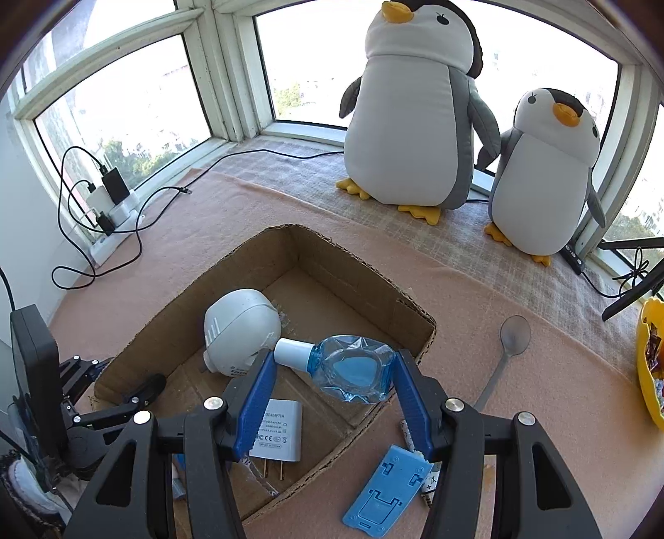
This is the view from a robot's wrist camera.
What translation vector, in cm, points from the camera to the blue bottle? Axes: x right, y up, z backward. (0.7, -3.4, -10.5)
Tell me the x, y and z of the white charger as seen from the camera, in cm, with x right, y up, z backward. (-4.0, -10.1, -15.7)
